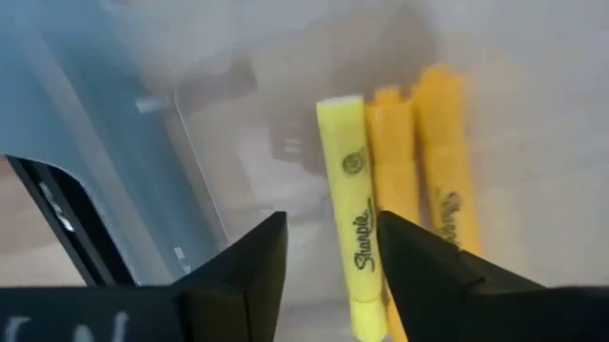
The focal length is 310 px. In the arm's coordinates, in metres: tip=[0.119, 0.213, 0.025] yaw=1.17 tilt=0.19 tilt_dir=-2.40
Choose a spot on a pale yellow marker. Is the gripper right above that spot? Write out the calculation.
Pale yellow marker: at (347, 214)
Going straight down, the gripper lands at: (339, 207)
Offset right in the image ≈ 0.003 m
Offset up in the image ≈ -0.003 m
Image right, in the arm's axes = (cos(yaw), sin(yaw)) = (cos(1.17), sin(1.17)) = (0.390, 0.921)
Image up, in the arm's axes = (-sin(yaw), cos(yaw)) = (-0.921, 0.390)
Move = offset right * image right + offset up * image up = 0.003 * (0.390, 0.921) + (-0.003) * (-0.921, 0.390) = (0.004, 0.002) m
Goal = tip + move = (0.119, 0.213) + (0.004, 0.002) = (0.123, 0.215) m
Length of the move = sqrt(0.004^2 + 0.002^2) = 0.004 m
Lined up (within 0.02 m)? 0.004 < 0.02, so yes
